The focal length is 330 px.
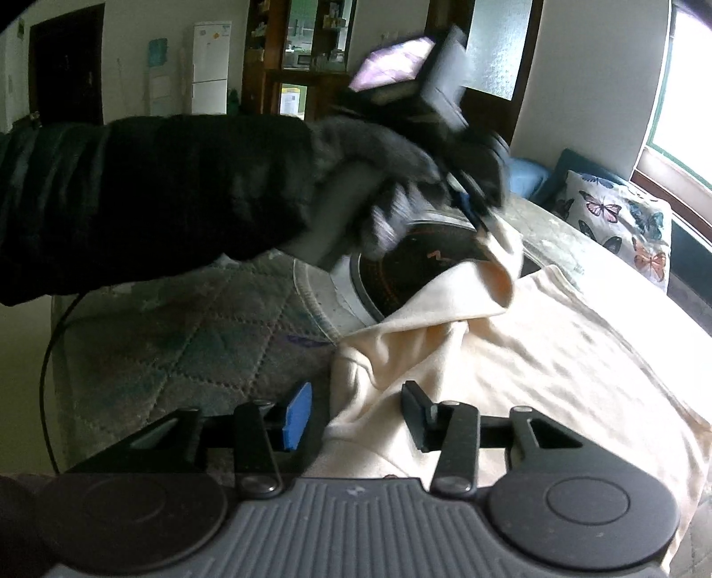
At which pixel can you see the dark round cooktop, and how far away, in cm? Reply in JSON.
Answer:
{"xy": [426, 266], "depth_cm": 31.7}

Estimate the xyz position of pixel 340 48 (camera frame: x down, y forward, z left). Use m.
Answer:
(-2.535, 2.474, 0.147)

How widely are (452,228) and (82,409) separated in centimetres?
41.5

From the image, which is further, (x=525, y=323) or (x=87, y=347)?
(x=525, y=323)

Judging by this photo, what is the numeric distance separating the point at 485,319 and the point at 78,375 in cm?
30.7

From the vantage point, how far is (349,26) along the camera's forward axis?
2.178 m

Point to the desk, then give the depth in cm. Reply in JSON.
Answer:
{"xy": [178, 338], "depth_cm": 20.6}

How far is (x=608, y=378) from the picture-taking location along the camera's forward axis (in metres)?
0.220

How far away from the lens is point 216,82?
10.557ft

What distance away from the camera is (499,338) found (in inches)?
9.64

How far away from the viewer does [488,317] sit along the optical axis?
0.812 feet

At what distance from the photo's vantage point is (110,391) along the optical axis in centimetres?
16.4

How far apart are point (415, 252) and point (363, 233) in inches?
6.38

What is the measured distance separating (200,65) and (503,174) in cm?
446.0

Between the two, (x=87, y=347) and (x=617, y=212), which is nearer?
(x=87, y=347)

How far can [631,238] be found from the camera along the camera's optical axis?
1057mm

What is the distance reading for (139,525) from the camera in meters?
0.038

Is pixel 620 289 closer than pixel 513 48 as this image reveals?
Yes

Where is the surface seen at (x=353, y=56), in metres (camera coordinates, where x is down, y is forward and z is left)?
(-2.233, 2.294, 0.016)
